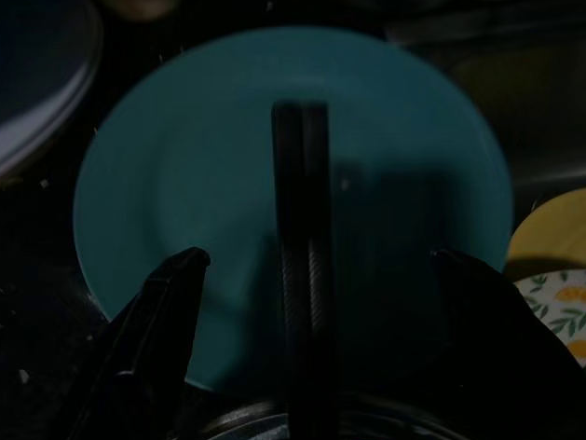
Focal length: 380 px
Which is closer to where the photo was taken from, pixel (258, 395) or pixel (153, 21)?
pixel (258, 395)
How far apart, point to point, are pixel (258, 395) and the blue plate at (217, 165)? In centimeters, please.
~11.9 cm
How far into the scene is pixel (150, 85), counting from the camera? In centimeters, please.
~21.8 cm
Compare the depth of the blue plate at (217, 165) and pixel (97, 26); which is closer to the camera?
the blue plate at (217, 165)
